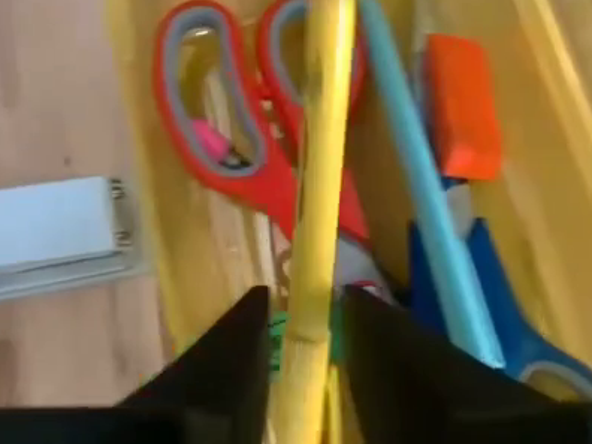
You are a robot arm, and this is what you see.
Q: Suppose the photo fades out column by column, beginning on the right. Is the orange eraser gone before the middle of the picture?
A: yes
Q: If you stood beside the camera facing the same way as the lens, which side is the white stapler on, right or left?
A: left
Q: If air were blown at the white stapler from the photo's middle outward, which way would the white stapler be pushed, right or left?
A: left
Q: The supply box located at (585, 118) should sit in the middle of the final image. Trimming is not allowed, only adding canvas: which side, right or left?
A: right
